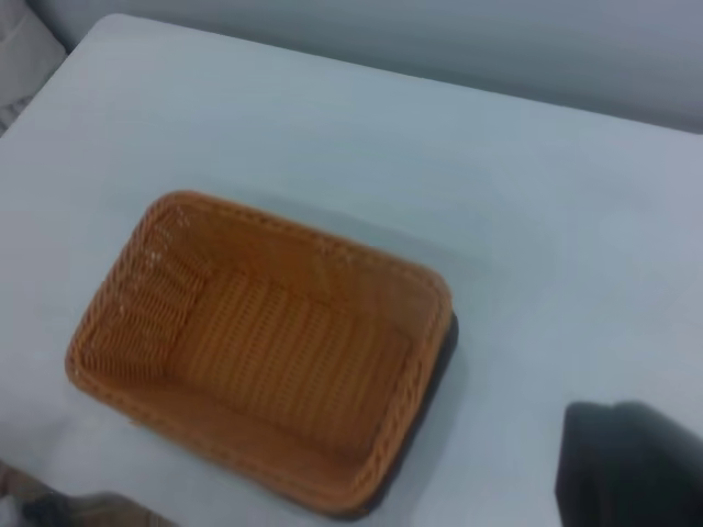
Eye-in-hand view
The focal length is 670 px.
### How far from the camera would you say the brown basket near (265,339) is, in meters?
0.629 m

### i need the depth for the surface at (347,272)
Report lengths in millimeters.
568 mm

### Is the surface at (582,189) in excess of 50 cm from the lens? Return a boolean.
true

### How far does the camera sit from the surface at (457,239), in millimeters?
702 mm

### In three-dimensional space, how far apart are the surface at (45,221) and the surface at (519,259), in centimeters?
55.9 cm

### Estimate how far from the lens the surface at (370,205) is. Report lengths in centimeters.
74.8 cm

